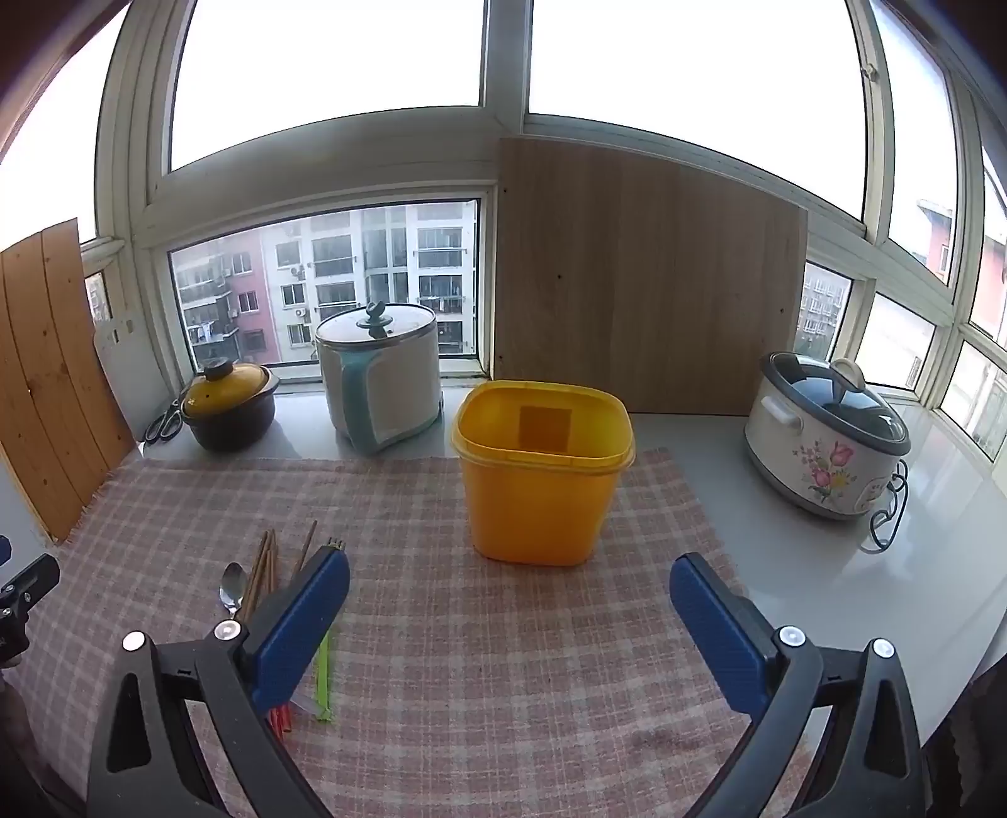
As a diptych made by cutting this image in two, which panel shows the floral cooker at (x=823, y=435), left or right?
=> Right
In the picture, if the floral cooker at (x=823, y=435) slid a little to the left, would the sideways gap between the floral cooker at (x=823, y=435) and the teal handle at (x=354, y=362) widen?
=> No
